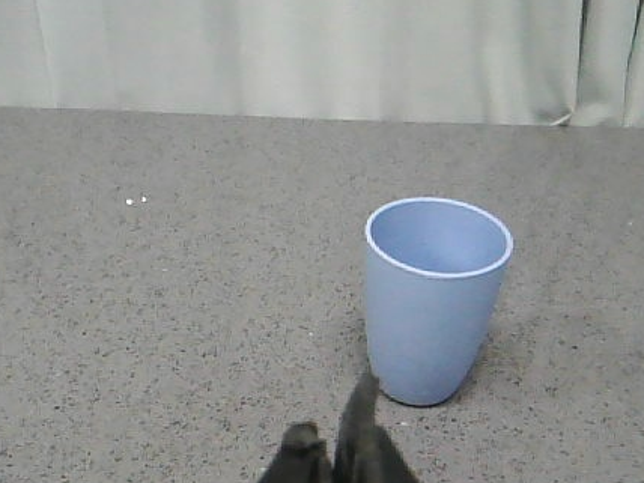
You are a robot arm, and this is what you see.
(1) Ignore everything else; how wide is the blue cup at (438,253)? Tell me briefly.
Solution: It's about 69 millimeters across.
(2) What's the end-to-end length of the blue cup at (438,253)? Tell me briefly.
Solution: I'd put the blue cup at (438,253) at 119 millimeters.
